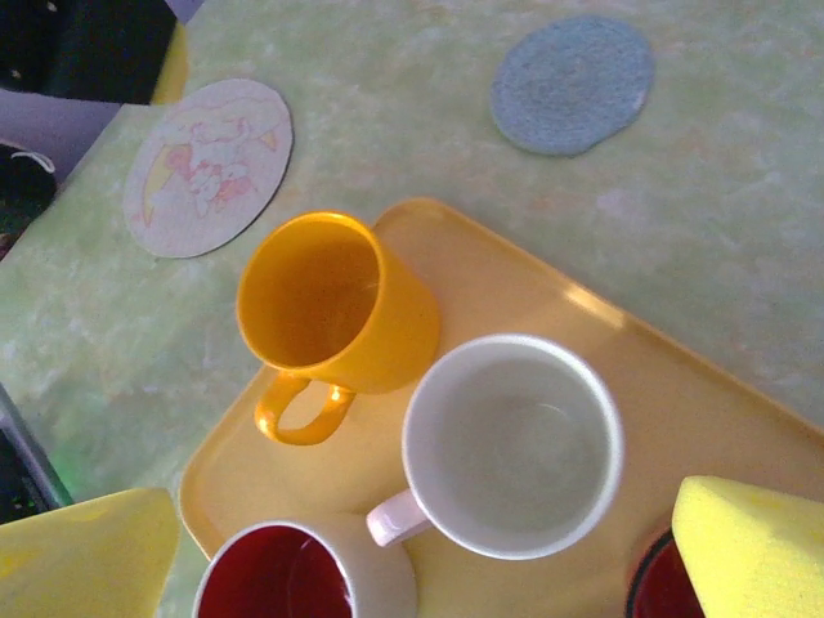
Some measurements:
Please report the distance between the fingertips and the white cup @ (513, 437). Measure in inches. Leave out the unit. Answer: 7.6
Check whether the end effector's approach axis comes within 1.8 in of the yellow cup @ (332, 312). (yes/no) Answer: no
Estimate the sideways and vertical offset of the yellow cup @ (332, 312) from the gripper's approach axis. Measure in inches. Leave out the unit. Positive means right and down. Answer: (-2.2, +2.6)
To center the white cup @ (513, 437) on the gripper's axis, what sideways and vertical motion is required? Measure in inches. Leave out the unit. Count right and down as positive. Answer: (+2.0, +4.2)
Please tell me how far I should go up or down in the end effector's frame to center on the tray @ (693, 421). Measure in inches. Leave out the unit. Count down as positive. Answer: +3.4
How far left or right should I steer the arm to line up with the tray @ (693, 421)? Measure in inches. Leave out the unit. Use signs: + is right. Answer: +5.5
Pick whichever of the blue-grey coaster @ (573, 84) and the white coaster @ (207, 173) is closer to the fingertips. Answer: blue-grey coaster
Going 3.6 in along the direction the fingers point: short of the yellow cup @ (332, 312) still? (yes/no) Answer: yes
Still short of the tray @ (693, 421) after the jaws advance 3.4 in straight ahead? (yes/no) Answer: yes
